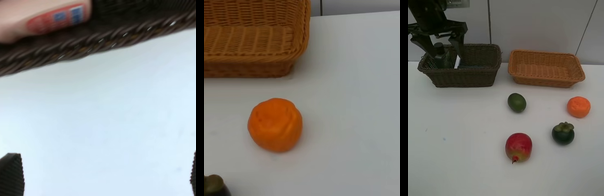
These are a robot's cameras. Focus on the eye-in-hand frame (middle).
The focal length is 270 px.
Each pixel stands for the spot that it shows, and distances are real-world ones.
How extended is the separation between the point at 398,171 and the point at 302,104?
0.18 m

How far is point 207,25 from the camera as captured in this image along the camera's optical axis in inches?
24.78

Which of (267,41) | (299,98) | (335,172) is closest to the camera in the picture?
(335,172)

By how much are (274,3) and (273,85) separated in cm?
20.2

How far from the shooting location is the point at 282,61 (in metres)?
0.46

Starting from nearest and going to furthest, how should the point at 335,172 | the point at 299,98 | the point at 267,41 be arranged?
the point at 335,172
the point at 299,98
the point at 267,41

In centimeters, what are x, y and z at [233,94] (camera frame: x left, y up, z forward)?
(12.1, 0.7, 49.2)

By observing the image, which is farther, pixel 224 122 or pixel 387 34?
pixel 387 34

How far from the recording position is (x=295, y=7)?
0.59 meters

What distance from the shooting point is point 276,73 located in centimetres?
50.4

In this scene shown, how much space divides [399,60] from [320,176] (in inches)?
11.27

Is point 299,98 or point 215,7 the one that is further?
point 215,7

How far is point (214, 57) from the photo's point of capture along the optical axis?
1.499ft

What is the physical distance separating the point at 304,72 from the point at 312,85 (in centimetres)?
3.6

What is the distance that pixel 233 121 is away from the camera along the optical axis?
452 mm

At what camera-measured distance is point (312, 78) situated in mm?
509

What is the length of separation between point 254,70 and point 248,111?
0.253 ft

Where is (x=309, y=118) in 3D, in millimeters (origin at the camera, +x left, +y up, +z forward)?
(-13, -33, 449)

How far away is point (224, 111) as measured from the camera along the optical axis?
0.47 metres

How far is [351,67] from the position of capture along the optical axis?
0.52 m

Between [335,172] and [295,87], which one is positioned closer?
[335,172]

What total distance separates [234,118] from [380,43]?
12.97 inches

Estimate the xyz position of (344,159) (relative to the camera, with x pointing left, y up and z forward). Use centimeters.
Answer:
(-6.2, -8.9, 39.7)
